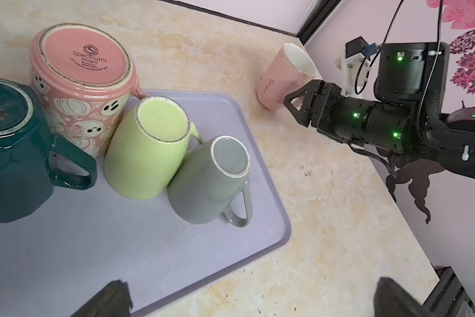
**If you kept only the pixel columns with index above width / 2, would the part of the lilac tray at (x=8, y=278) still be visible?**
no

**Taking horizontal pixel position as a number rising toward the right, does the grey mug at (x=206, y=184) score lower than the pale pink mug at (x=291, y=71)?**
yes

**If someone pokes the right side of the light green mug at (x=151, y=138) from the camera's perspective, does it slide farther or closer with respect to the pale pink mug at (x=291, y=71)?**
farther

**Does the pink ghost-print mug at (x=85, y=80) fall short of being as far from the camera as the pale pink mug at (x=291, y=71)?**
yes

